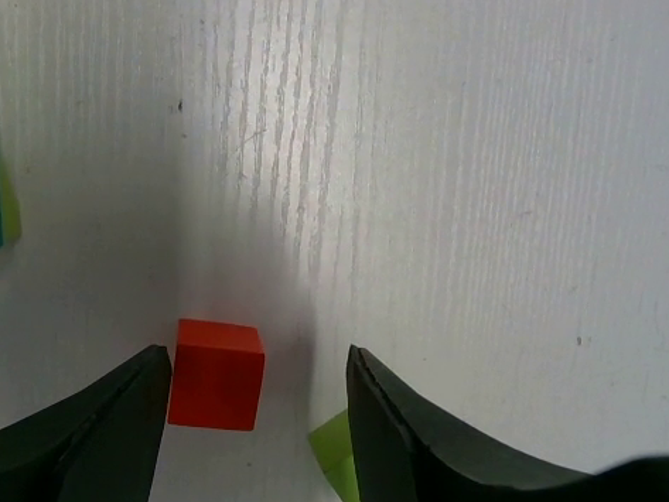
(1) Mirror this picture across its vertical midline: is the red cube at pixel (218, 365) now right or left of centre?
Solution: right
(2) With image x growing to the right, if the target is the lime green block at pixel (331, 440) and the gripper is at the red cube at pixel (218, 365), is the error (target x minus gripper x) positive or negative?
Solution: positive
